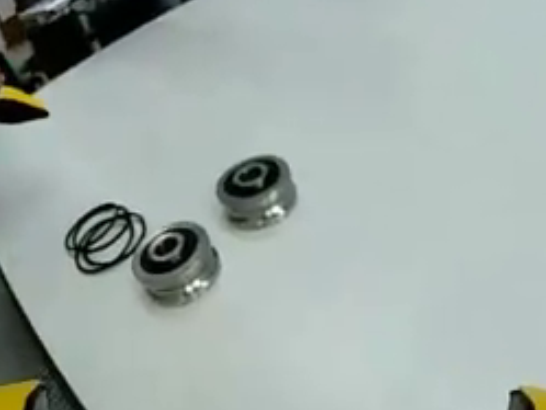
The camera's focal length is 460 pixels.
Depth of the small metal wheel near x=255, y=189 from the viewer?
approximately 23.6cm

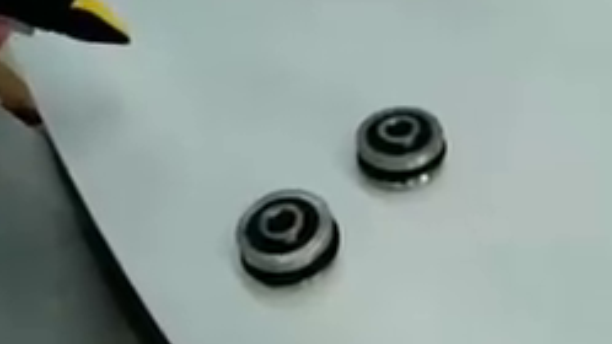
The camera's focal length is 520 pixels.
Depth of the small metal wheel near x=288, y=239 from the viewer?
approximately 21.2cm

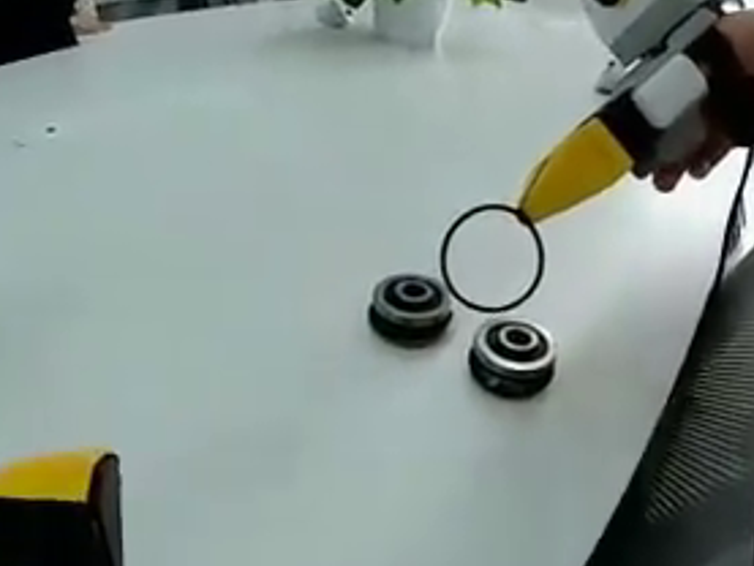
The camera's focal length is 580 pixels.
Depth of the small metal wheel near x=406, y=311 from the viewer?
approximately 28.9cm

